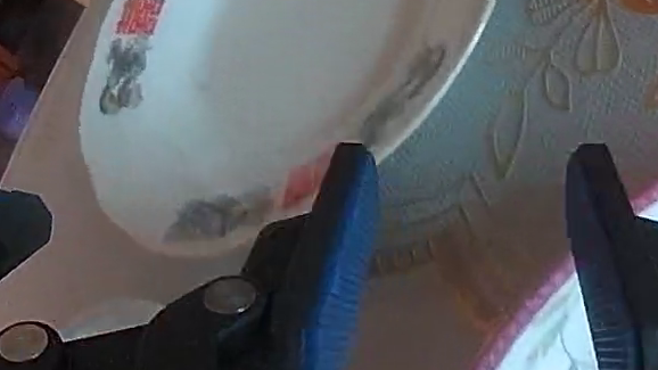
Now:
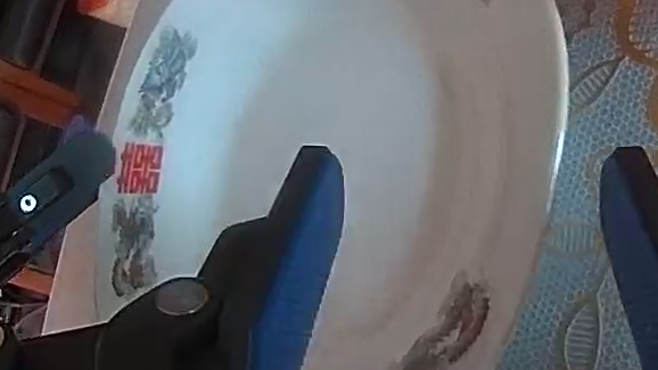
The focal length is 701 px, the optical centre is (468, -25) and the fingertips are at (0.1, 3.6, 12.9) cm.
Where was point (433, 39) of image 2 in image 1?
out of view
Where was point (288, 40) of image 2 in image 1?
out of view
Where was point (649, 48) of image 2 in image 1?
out of view
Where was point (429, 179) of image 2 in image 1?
out of view
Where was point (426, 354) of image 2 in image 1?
[389, 103]
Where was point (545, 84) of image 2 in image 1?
out of view
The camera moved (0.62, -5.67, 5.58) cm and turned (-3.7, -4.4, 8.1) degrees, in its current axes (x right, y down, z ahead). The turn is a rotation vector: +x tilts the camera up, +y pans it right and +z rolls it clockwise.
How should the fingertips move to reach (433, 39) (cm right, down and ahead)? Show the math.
Match in image 1: out of view, so can't triangulate
Depth by eye: about 20.6 cm
Right of the camera = (x - centre x) * depth / focal length = (433 - 468) * 20.6 / 701 = -1.0 cm
Down from the camera = (y - centre y) * depth / focal length = (39 - (-25)) * 20.6 / 701 = 1.9 cm
Offset = (right, down, depth) - fingertips = (-1.0, 1.9, 20.6) - (0.1, 3.6, 12.9) = (-1.1, -1.7, 7.7) cm
Between the fingers? no
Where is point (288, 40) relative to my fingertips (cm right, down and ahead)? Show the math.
Match in image 1: out of view, so can't triangulate
Depth by eye: about 24.5 cm
Right of the camera = (x - centre x) * depth / focal length = (288 - 468) * 24.5 / 701 = -6.3 cm
Down from the camera = (y - centre y) * depth / focal length = (40 - (-25)) * 24.5 / 701 = 2.3 cm
Offset = (right, down, depth) - fingertips = (-6.3, 2.3, 24.5) - (0.1, 3.6, 12.9) = (-6.4, -1.3, 11.6) cm
Between the fingers? no
